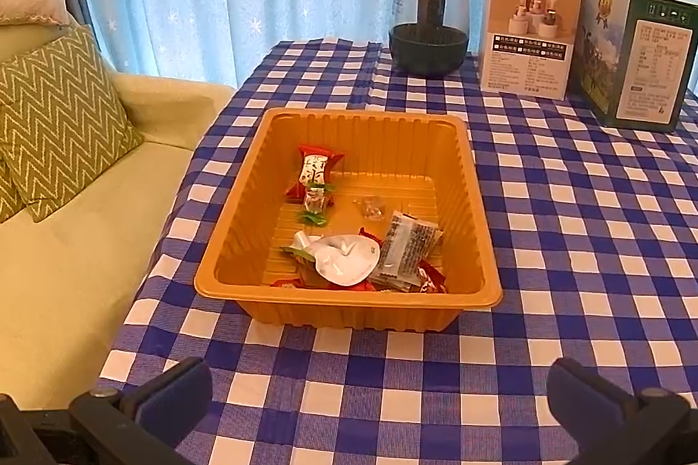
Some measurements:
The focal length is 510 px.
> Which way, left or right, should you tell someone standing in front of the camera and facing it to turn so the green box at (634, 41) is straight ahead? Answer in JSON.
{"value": "left"}
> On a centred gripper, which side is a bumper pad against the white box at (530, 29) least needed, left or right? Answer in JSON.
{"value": "left"}
